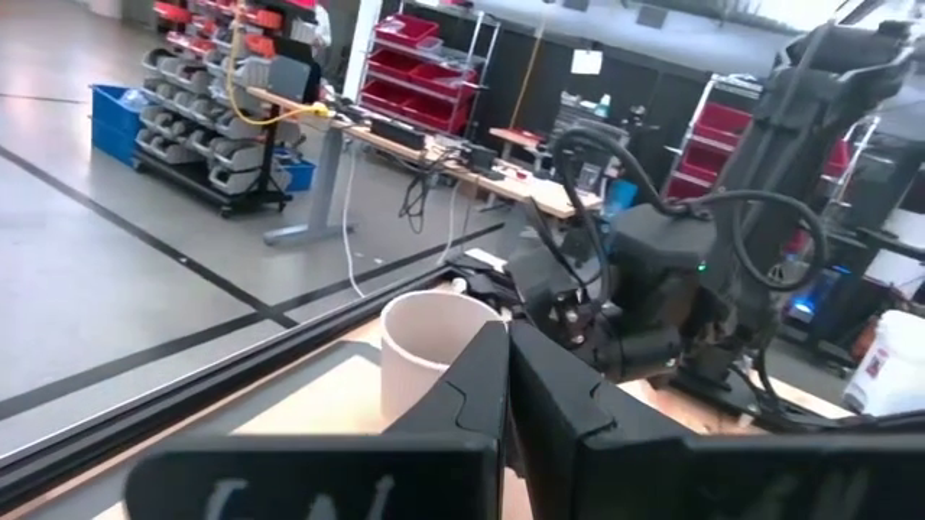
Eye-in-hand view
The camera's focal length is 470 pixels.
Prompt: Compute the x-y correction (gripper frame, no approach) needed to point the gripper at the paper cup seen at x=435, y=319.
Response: left: 3.5 cm, down: 11.0 cm

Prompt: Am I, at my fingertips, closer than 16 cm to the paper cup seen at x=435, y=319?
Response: no

